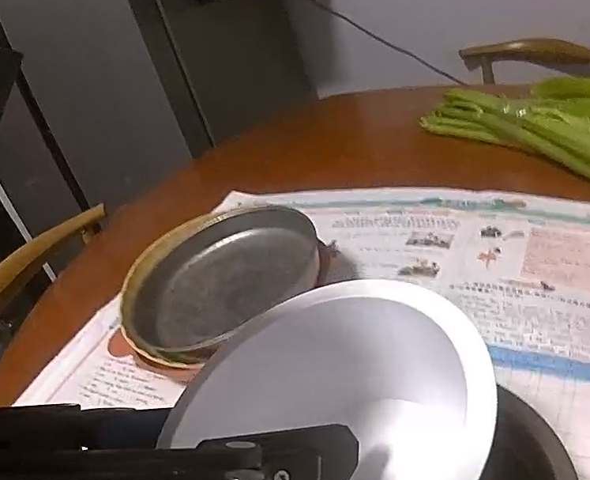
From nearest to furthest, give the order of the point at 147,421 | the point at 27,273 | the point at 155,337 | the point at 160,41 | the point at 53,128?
the point at 147,421 → the point at 155,337 → the point at 27,273 → the point at 160,41 → the point at 53,128

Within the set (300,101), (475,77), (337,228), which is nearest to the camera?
(337,228)

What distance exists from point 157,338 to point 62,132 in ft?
3.711

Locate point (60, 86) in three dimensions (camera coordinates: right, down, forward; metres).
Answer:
(-0.597, -0.439, 1.126)

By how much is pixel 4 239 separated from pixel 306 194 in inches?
62.85

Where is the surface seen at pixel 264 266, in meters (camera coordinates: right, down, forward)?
(-0.021, 0.018, 0.341)

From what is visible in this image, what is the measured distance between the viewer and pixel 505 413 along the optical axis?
0.165 meters

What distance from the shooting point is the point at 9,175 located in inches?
57.41

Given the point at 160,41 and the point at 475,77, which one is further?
the point at 475,77

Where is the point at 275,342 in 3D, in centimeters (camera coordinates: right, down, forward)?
(-0.7, 3.5, 16.5)

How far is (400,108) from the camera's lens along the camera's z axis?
704mm

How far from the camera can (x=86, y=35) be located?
3.284ft

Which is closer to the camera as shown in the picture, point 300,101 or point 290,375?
point 290,375

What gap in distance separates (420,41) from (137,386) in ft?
4.497

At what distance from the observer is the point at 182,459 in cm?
8.7

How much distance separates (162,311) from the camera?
343 mm

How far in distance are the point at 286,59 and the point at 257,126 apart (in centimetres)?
73.6

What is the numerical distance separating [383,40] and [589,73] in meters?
0.616

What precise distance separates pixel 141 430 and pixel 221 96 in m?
1.133

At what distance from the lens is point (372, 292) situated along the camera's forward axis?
5.98 inches

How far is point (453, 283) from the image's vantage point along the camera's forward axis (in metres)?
0.309

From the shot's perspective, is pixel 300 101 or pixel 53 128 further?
pixel 300 101

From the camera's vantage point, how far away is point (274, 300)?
0.999 feet
